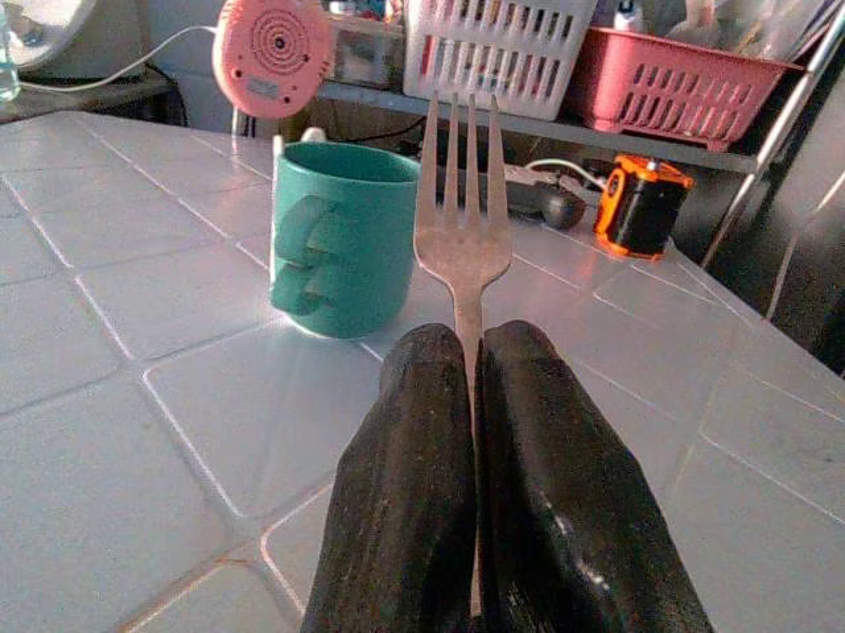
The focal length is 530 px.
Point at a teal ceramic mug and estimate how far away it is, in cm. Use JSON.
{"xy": [341, 256], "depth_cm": 26.0}
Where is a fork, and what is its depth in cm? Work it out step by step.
Location: (468, 256)
Opposite edges: (421, 265), (508, 265)
Apparent size = 508 - 421 = 87 px
Physical size: about 2.1 cm
Distance = focal length * physical size / apparent size = 530 * 2.1 / 87 = 12.8 cm
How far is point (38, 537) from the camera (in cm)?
16.4
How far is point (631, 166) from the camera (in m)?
0.524
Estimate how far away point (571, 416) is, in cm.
6.7
